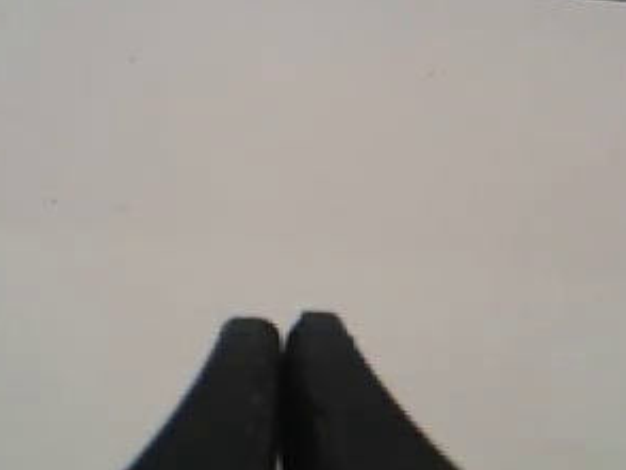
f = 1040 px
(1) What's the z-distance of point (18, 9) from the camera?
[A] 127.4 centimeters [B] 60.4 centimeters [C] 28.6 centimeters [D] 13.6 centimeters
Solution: B
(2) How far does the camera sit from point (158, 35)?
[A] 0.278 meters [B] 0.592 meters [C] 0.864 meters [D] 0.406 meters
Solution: B
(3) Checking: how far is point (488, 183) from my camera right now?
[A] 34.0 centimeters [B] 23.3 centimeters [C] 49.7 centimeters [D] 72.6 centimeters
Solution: C
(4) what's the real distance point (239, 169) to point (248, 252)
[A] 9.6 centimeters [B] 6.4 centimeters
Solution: B
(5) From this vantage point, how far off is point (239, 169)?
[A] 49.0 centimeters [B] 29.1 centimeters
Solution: A
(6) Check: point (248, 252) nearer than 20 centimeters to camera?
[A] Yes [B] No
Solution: B
